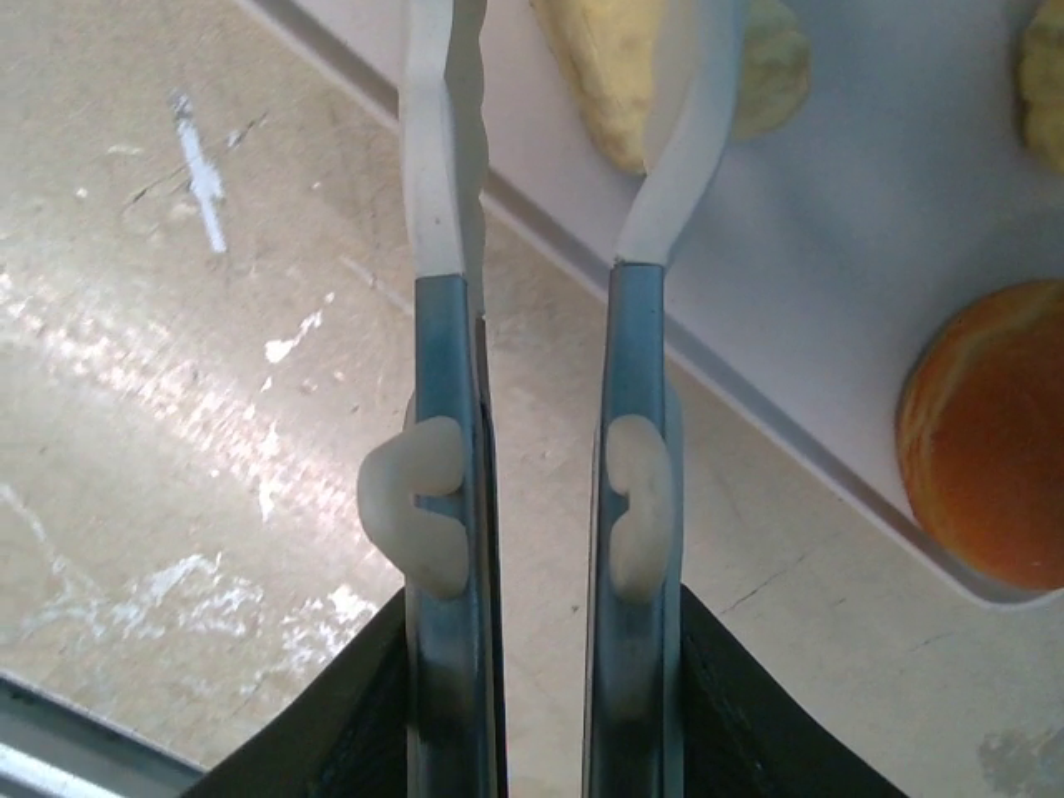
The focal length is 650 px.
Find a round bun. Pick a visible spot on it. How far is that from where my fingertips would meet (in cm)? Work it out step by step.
Where the fingertips would meet: at (542, 617), depth ≈ 9.6 cm
Round bun: at (981, 419), depth ≈ 18.0 cm
Ahead = object depth - fingertip depth = 18.0 - 9.6 = 8.4 cm
Right of the fingertips ≈ 12.4 cm
Down from the fingertips ≈ -2.6 cm
Straight-line distance = √(ahead² + right² + down²) = √(8.4² + 12.4² + (-2.6)²) = 15.2 cm
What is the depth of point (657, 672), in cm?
7.1
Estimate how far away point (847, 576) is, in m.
0.228
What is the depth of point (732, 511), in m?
0.213
